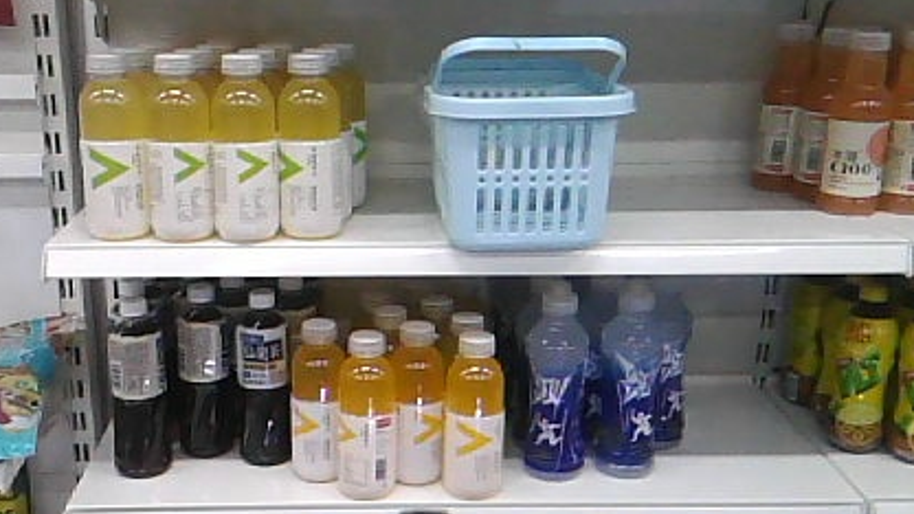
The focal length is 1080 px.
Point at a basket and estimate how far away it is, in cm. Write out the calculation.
Pixel: (521, 121)
Edge pixels: (433, 143), (614, 143)
Apparent size = 614 − 433 = 181 px
Physical size ≈ 17.2 cm
Depth = focal length × physical size / apparent size = 1080 × 17.2 / 181 = 102.6 cm
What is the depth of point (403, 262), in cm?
109.6
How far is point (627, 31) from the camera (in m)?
1.376
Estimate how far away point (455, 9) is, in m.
1.367
